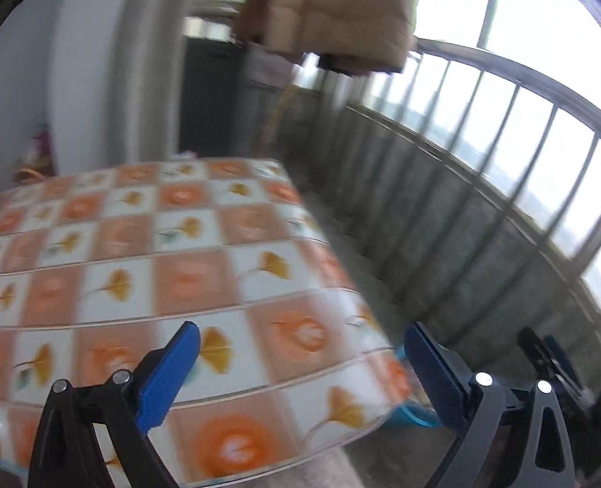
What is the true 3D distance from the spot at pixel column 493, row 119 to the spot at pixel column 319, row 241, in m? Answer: Close to 0.702 meters.
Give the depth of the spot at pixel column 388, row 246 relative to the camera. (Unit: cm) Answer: 107.3 centimeters from the camera.
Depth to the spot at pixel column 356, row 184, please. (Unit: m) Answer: It's roughly 1.248 meters from the lens.
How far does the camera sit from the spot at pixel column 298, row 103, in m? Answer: Estimated at 1.479 meters.
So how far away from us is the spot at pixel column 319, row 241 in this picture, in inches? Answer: Approximately 15.8 inches.
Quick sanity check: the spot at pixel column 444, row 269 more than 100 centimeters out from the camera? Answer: No.
